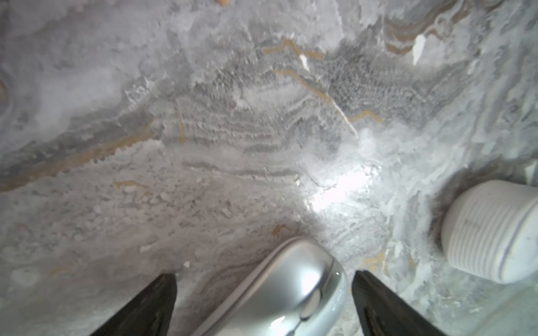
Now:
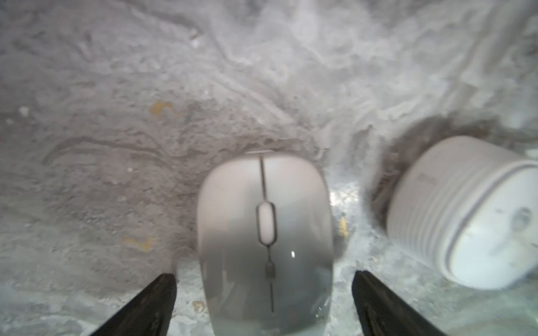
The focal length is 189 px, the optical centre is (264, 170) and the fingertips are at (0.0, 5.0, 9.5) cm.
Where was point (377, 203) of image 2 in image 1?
[432, 237]
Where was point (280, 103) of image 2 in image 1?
[357, 198]
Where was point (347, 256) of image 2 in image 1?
[415, 280]
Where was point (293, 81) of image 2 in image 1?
[363, 182]
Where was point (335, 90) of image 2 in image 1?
[392, 178]
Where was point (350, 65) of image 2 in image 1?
[399, 160]
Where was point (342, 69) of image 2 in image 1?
[395, 163]
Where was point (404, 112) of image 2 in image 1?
[439, 174]
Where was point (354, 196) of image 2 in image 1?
[415, 239]
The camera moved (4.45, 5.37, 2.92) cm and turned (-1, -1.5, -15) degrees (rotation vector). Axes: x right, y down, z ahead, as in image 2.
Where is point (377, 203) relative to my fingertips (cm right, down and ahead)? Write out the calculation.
In image 1: (432, 237)
Lens distortion: small
Without the rotation = (432, 237) rotated by (1, 1.5, 15) degrees = (416, 277)
Shift in y = 277 - 203 = 74 px
Pixels from centre = 277 - 170 = 107 px
Depth = (focal length × move down - pixels from centre × move ahead) / shift = (189 × 5.37 - 107 × 2.92) / 74 = (1014.93 - 312.44) / 74 = 702.49 / 74 = 9.5 cm
Right of the camera ≈ 5.7 cm
Down from the camera ≈ 1.5 cm
Offset = (right, down, depth) - fingertips = (5.7, 1.5, 9.5) - (0.0, 5.0, 9.5) = (5.7, -3.5, 0.0) cm
Would the fingertips close on that exact spot? no
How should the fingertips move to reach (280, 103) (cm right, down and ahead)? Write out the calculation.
In image 1: (357, 198)
Lens distortion: small
Without the rotation = (357, 198) rotated by (1, 1.5, 15) degrees = (353, 219)
Shift in y = 219 - 103 = 116 px
Pixels from centre = 219 - 170 = 49 px
Depth = (focal length × move down - pixels from centre × move ahead) / shift = (189 × 5.37 - 49 × 2.92) / 116 = (1014.93 - 143.08) / 116 = 871.85 / 116 = 7.5 cm
Right of the camera ≈ 0.6 cm
Down from the camera ≈ -2.5 cm
Offset = (right, down, depth) - fingertips = (0.6, -2.5, 7.5) - (0.0, 5.0, 9.5) = (0.6, -7.5, -2.0) cm
Would the fingertips close on that exact spot? no
